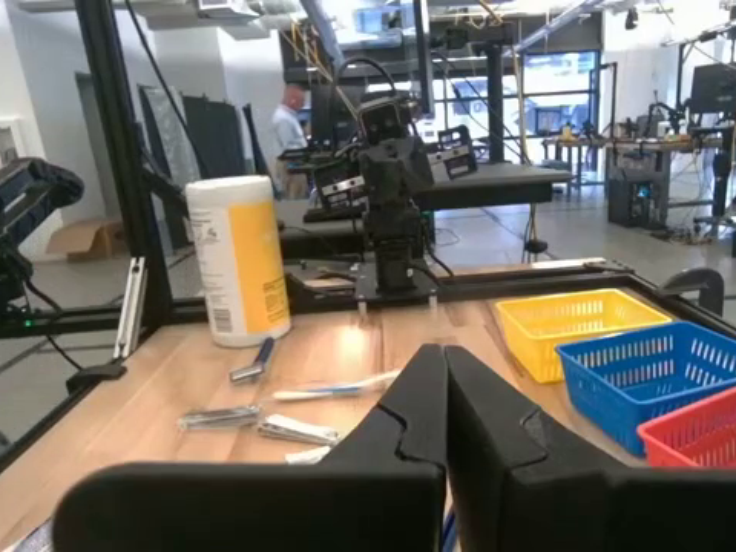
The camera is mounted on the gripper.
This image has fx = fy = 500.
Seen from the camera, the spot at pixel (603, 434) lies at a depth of 401 millimeters.
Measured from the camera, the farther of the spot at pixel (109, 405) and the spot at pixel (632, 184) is the spot at pixel (632, 184).
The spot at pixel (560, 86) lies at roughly 4832 millimeters from the camera.
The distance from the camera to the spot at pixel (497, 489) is 61 millimeters.
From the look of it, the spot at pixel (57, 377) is 710 millimeters from the camera.
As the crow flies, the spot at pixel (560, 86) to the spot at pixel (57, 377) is 5156 millimeters.
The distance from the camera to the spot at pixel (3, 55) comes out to 4459 millimeters.
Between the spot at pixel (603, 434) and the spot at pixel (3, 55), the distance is 5598 millimeters.
